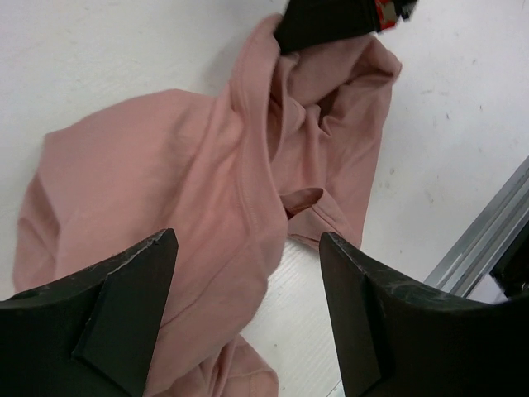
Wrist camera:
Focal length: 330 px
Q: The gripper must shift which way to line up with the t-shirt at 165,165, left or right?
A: Left
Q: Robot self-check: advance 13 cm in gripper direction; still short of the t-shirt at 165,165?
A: No
